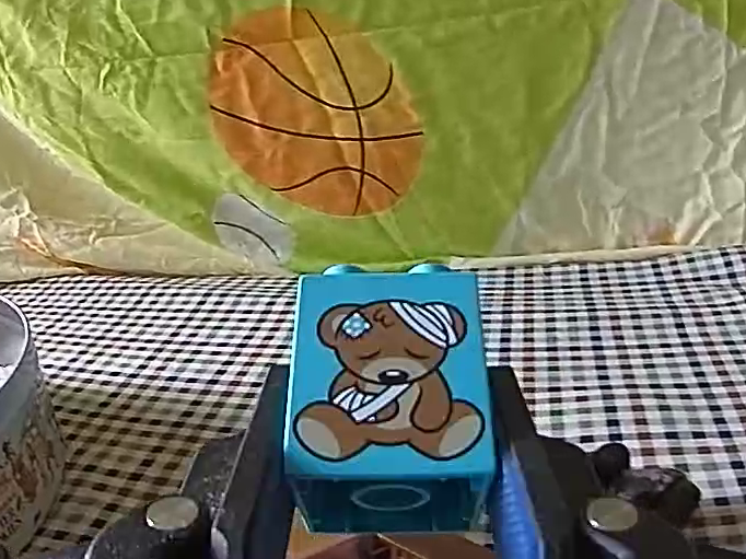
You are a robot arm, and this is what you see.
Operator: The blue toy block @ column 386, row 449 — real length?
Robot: My estimate is 1.8 inches.
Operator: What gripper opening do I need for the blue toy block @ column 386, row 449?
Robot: Close to 1.2 inches.
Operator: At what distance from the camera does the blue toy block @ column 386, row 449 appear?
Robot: Around 3.7 inches.
